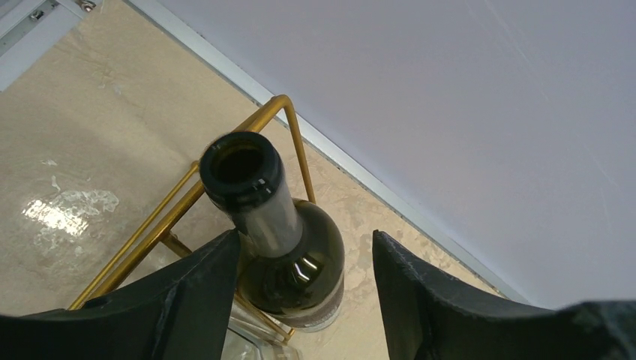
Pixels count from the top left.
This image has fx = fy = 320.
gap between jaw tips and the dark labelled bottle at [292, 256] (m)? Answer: 0.020 metres
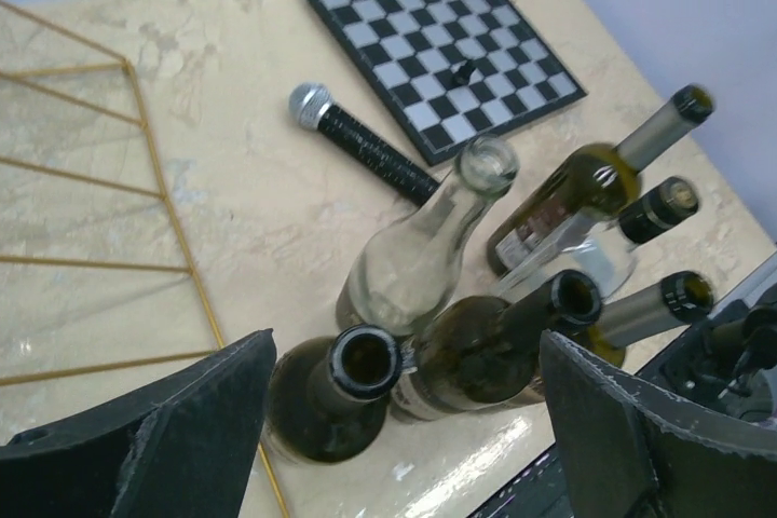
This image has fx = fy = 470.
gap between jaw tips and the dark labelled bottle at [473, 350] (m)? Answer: 0.150 metres
